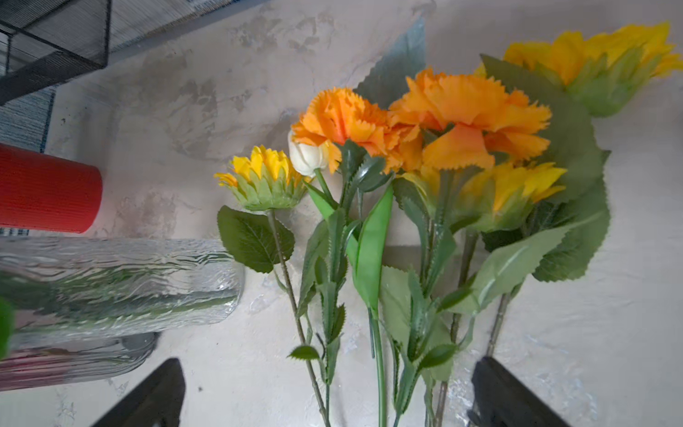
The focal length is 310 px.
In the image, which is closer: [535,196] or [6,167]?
[535,196]

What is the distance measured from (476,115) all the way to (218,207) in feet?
0.985

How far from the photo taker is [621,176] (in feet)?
0.682

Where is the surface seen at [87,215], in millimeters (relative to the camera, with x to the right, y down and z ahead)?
(-395, 3, 464)

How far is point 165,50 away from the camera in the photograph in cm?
45.1

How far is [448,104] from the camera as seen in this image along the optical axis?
0.492 ft

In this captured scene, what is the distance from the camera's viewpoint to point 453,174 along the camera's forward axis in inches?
6.73

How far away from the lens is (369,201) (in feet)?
0.920

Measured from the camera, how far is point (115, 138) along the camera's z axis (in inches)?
18.76

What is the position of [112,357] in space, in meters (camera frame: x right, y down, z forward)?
(-0.255, 0.149, 0.336)

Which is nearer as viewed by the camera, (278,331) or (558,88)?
(558,88)

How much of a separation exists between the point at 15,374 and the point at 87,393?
0.200 meters

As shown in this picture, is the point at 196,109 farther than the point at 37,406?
No

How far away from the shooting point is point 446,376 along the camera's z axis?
200mm

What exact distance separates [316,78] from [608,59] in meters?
0.235

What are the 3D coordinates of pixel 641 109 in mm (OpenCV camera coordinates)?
(194, -63, 208)

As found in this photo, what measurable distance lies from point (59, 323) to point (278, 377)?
0.178 metres

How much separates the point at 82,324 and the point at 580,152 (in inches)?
12.78

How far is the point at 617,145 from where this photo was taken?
0.691 feet

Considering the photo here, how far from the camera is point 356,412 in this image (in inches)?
10.32

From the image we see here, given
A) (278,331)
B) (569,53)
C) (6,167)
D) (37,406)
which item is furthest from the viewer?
(37,406)

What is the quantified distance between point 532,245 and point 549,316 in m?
0.085

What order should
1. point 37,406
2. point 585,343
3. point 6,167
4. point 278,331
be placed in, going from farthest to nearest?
point 37,406
point 6,167
point 278,331
point 585,343
